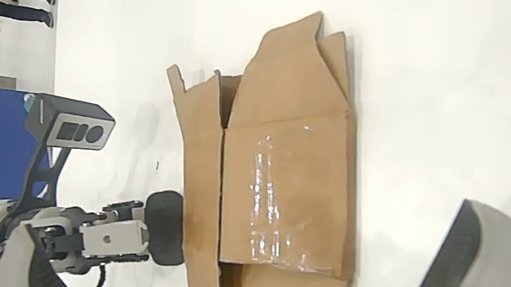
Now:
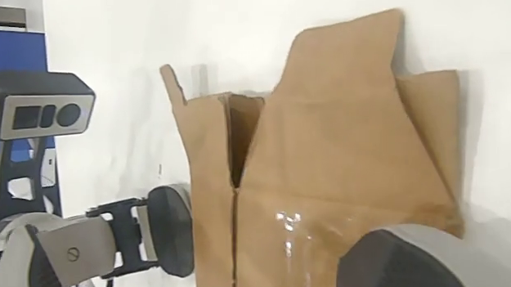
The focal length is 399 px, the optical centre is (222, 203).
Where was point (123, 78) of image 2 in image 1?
[131, 108]
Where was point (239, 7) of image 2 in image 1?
[225, 47]
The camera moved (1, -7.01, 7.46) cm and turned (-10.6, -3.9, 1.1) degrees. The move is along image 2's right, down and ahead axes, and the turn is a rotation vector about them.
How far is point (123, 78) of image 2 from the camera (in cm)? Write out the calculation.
Same point in image 1: (131, 108)
Lens distortion: small
With the camera's turn undone = (131, 108) rotated by (10.6, 3.9, -1.1) degrees = (152, 29)
Shift in y = 29 - 78 = -49 px
Pixels from centre = 29 - 203 = -174 px
Depth = (focal length × move down - pixels from centre × move ahead) / shift = (399 × (-7.01) - (-174) × 7.46) / (-49) = (-2796.99 - (-1298.04)) / (-49) = -1498.95 / (-49) = 30.6 cm
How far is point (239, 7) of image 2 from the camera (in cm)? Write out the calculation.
Same point in image 1: (225, 47)
Lens distortion: small
With the camera's turn undone = (225, 47) rotated by (10.6, 3.9, -1.1) degrees = (250, -47)
Shift in y = -47 - 7 = -54 px
Pixels from centre = -47 - 203 = -250 px
Depth = (focal length × move down - pixels from centre × move ahead) / shift = (399 × (-7.01) - (-250) × 7.46) / (-54) = (-2796.99 - (-1865)) / (-54) = -931.99 / (-54) = 17.3 cm
